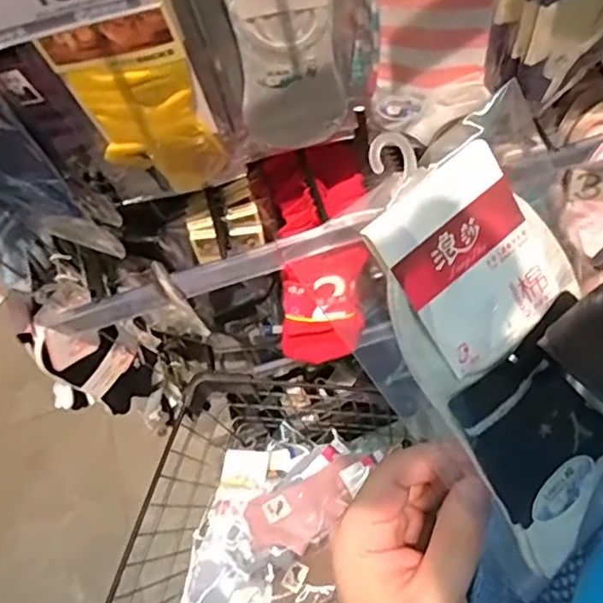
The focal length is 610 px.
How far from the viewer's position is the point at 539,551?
296mm

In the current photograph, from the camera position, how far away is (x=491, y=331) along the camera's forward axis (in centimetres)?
25.2

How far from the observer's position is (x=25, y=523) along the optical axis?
1.382 meters

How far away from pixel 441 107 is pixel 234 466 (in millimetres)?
623

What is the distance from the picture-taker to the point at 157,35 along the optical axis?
415 mm

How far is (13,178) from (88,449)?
1209 mm

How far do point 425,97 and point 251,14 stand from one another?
16.5cm

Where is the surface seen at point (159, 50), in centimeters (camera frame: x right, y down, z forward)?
(-9.8, -17.5, 42.8)

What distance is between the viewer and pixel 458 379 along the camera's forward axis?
25.2 centimetres

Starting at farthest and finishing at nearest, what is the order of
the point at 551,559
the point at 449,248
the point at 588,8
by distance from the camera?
the point at 588,8
the point at 551,559
the point at 449,248

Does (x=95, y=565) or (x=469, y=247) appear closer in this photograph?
(x=469, y=247)

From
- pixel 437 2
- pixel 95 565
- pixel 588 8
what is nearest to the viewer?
pixel 437 2

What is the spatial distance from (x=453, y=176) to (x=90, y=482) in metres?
1.482

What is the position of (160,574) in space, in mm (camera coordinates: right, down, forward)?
(-175, 346, 825)

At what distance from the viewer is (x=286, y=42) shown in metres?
0.446

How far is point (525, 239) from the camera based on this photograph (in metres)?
0.244

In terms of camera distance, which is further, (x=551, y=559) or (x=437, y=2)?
(x=437, y=2)

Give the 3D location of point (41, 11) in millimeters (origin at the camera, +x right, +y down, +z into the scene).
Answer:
(-125, -141, 303)

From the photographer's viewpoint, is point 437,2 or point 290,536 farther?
point 290,536

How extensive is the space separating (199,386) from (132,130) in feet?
1.322

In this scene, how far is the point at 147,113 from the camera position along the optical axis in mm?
480

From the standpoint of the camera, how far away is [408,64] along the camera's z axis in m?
0.480

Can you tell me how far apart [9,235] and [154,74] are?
0.706 ft
